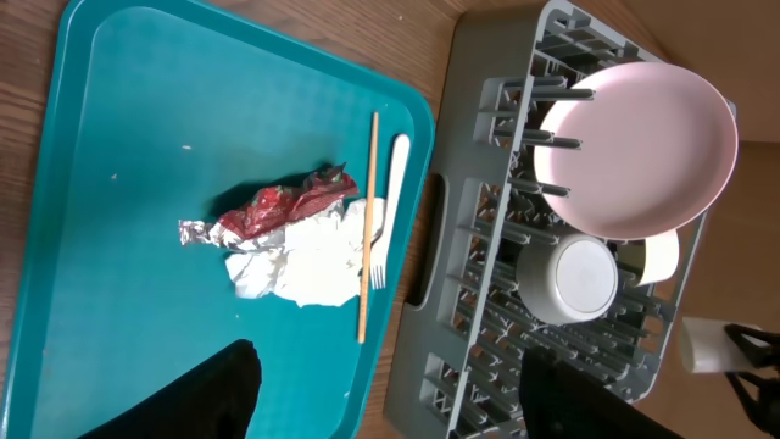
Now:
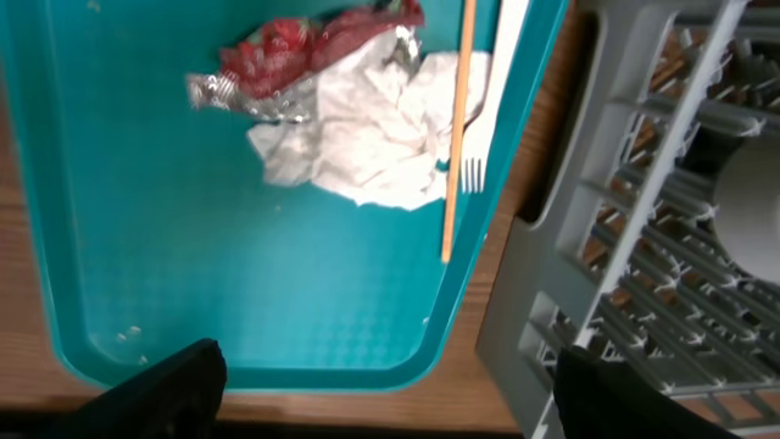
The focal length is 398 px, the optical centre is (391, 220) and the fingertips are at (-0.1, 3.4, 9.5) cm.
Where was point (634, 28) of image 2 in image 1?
[464, 186]
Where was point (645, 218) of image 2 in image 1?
[485, 295]
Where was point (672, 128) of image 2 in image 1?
[492, 238]
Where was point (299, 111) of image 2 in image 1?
[270, 244]
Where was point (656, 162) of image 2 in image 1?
[487, 260]
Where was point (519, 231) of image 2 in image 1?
[409, 312]
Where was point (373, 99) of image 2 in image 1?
[319, 233]
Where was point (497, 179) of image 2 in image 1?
[393, 278]
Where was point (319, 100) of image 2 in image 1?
[286, 236]
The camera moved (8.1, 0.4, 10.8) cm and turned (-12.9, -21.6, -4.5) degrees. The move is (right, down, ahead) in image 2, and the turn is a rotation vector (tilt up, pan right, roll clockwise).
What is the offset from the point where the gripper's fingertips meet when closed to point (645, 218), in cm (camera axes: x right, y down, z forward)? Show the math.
Same point in image 1: (485, 295)
Lens distortion: small, but the point shifts too little to triangulate reliably
Depth by eye ≈ 21.5 cm
Right of the camera ≈ 13.9 cm
Down from the camera ≈ -0.1 cm
From the fingertips = (right, down, depth) - fingertips = (13.9, -0.1, 21.5) - (-0.1, 3.4, 9.5) = (14.0, -3.5, 12.0) cm
Between the fingers? no
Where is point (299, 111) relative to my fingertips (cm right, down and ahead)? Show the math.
Same point in image 1: (270, 244)
Lens distortion: small
Without the rotation = (270, 244) rotated by (12.9, 21.6, 4.5) degrees = (426, 150)
Shift in x = 426 - 299 = 127 px
Pixels from centre = 426 - 391 = 35 px
Depth = (focal length × move right - pixels from centre × move ahead) / shift = (398 × 8.1 - 35 × 10.8) / 127 = (3223.8 - 378) / 127 = 2845.8 / 127 = 22.4 cm
Right of the camera = (x - centre x) × depth / focal length = (299 - 391) × 22.4 / 398 = -5.2 cm
Down from the camera = (y - centre y) × depth / focal length = (111 - 220) × 22.4 / 398 = -6.1 cm
From the fingertips = (right, down, depth) - fingertips = (-5.2, -6.1, 22.4) - (-0.1, 3.4, 9.5) = (-5.1, -9.5, 12.9) cm
Between the fingers? no
